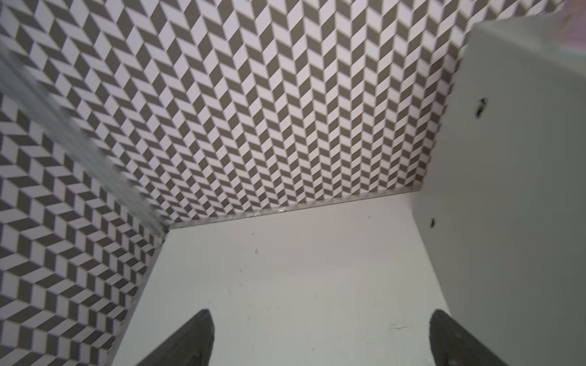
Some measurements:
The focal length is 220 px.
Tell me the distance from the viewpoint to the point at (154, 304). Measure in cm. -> 46.5
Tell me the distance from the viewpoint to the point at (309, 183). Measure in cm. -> 57.3
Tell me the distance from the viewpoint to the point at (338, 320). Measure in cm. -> 36.8
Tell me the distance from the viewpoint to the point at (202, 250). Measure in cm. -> 54.6
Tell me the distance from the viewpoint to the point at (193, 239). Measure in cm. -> 58.1
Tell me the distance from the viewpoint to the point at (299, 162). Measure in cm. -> 53.4
